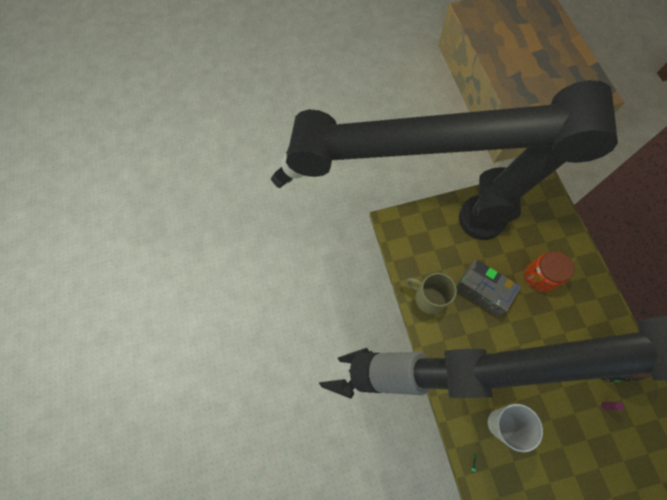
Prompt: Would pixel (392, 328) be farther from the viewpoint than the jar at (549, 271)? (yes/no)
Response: yes

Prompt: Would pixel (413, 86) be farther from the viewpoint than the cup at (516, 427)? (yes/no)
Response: yes

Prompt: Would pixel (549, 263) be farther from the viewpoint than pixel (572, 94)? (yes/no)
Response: yes

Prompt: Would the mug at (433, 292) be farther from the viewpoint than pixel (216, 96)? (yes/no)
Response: no

